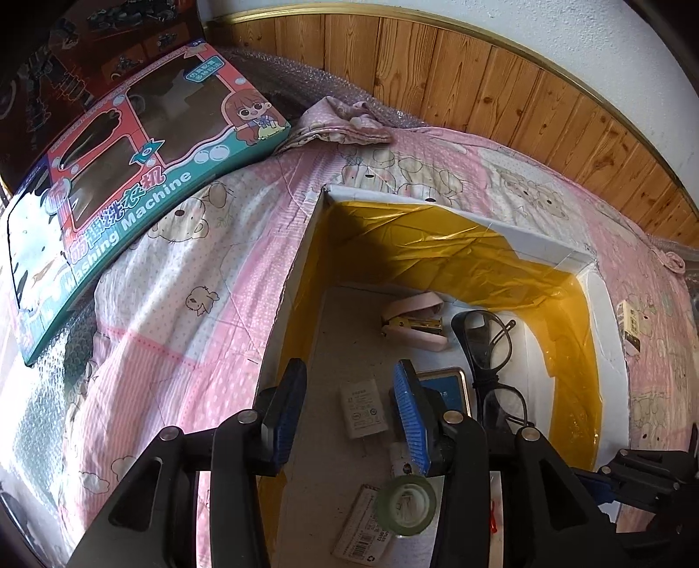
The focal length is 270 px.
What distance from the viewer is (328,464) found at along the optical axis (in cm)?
18.1

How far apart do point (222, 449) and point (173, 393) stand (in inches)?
7.68

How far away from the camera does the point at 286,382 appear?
0.099 m

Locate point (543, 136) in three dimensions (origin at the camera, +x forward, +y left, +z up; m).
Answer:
(0.341, -0.370, 0.305)

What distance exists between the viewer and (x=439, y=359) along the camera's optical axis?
22.9cm

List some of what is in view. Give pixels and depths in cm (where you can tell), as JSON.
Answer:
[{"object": "white charger", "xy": [363, 409], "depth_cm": 19.0}, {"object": "small white block", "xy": [628, 326]}, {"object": "pink stapler", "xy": [415, 321], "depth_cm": 22.5}, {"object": "white box", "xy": [603, 306]}, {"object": "paper label", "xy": [363, 524], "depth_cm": 14.9}]

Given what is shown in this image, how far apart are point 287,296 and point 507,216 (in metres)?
0.344

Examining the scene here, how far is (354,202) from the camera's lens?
0.157m

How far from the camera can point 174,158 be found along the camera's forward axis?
234 mm

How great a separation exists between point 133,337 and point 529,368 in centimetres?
38.3

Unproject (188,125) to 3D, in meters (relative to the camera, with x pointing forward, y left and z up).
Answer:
(0.242, 0.202, 0.215)

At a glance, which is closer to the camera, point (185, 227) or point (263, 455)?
point (263, 455)

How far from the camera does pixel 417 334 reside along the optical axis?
213 mm

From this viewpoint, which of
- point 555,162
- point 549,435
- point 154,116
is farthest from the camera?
point 555,162

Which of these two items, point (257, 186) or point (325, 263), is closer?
point (325, 263)

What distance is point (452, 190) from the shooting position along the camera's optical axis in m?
0.339

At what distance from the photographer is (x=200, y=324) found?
23.1cm

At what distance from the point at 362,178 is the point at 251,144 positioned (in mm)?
152
